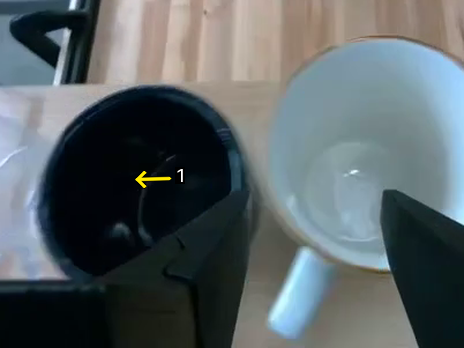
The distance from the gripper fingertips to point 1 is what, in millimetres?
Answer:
~180mm.
